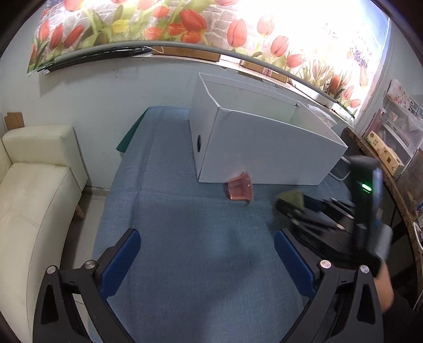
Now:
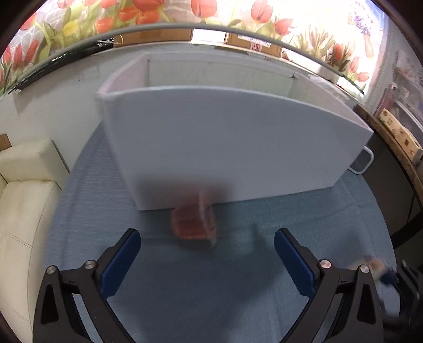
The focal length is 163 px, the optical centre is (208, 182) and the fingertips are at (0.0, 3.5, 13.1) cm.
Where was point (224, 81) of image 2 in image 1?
[248, 104]
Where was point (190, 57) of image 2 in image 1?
[228, 83]
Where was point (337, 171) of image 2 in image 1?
[321, 173]
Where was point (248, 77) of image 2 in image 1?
[264, 103]
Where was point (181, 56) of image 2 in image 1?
[221, 80]
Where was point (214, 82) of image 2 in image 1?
[241, 103]
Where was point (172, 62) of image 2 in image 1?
[215, 83]
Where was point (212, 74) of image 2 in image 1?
[241, 97]
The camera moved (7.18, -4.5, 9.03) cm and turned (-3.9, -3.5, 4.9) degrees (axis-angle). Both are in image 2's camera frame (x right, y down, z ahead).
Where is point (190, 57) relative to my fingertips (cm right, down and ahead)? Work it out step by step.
In image 1: (228, 83)
Lens distortion: too large to triangulate
Estimated depth ~ 20.3 cm
Right of the camera ~ -2.9 cm
Down from the camera ~ -19.9 cm
Offset = (right, down, depth) - fingertips = (-2.9, -19.9, 20.3) - (0.0, 3.5, 13.1) = (-2.9, -23.4, 7.2) cm
If I closed now, would that point be between the fingertips? no
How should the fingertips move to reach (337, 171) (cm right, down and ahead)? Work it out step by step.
In image 1: (321, 173)
Lens distortion: too large to triangulate
Estimated depth ~ 17.3 cm
Right of the camera ~ 17.8 cm
Down from the camera ~ -1.6 cm
Offset = (right, down, depth) - fingertips = (17.8, -1.6, 17.3) - (0.0, 3.5, 13.1) = (17.8, -5.1, 4.2) cm
If I closed now, would that point be between the fingertips? no
